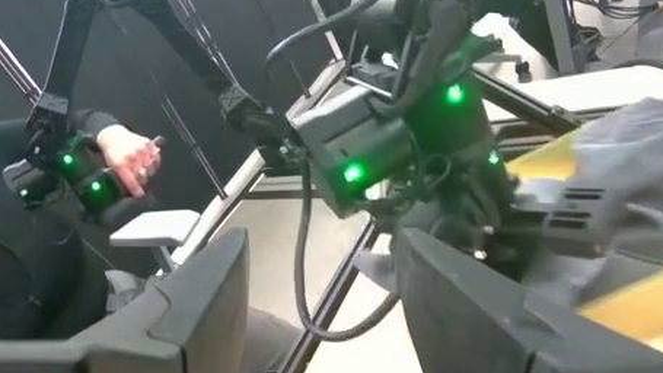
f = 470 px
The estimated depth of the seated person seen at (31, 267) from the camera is 68.4 centimeters.
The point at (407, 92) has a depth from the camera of 28.9 centimeters.
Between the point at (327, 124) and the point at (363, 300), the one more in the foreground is the point at (327, 124).
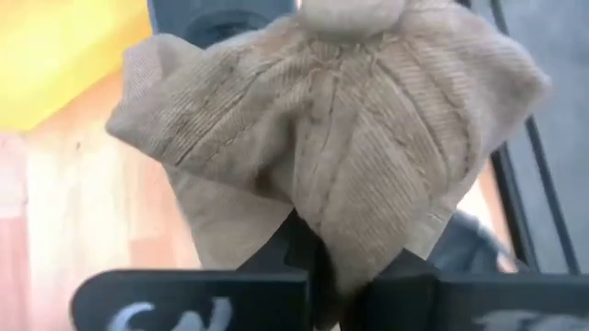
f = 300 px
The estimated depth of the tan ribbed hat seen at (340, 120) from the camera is 7.6 centimeters.
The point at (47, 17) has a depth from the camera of 35.3 centimeters.
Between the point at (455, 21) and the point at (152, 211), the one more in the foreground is the point at (455, 21).
